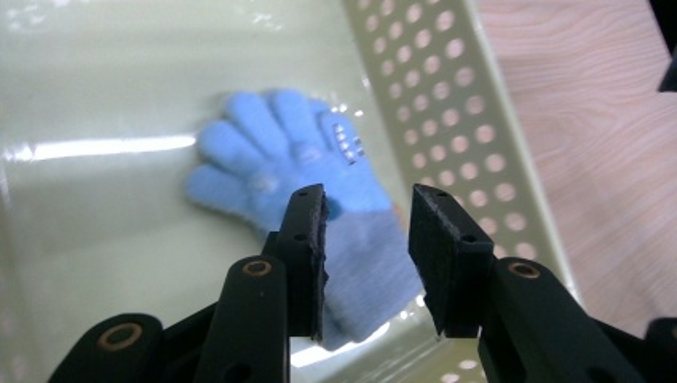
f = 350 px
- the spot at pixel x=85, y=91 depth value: 0.160 metres
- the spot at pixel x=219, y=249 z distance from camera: 0.174 metres
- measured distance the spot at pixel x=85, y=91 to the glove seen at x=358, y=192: 0.138 metres
